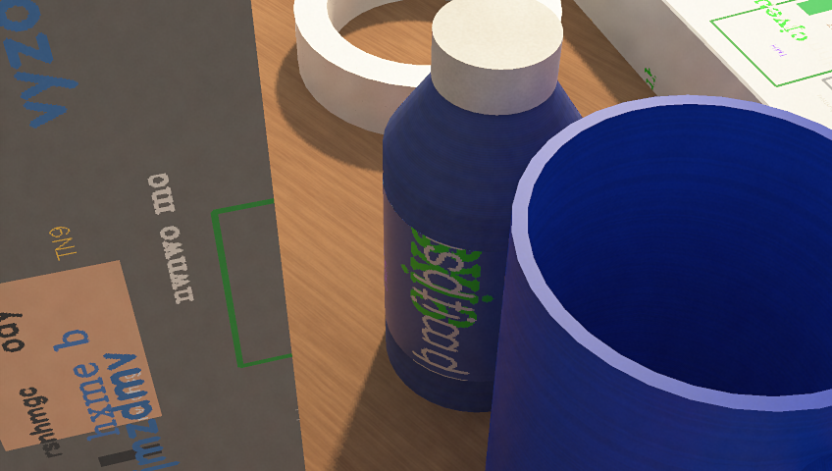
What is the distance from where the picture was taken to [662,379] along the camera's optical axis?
0.608 feet

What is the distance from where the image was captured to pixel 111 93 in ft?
0.388

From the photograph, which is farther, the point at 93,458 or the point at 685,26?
the point at 685,26

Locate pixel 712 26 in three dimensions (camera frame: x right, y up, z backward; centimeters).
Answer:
(10.3, 7.2, -38.2)

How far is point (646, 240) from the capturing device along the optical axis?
0.265 metres

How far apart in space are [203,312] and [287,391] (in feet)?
0.078

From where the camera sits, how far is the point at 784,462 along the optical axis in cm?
19.3

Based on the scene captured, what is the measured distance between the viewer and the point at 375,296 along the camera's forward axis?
346mm

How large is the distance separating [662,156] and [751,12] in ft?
0.548

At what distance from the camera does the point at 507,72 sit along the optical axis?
0.243 metres

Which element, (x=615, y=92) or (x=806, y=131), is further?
(x=615, y=92)

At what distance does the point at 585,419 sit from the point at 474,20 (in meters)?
0.100

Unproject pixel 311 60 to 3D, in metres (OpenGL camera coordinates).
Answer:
(-0.038, 0.064, -0.401)

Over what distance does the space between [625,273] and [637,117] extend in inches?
2.04

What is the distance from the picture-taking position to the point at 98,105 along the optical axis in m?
0.119

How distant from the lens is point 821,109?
1.153 ft

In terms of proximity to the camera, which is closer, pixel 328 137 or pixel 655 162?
pixel 655 162
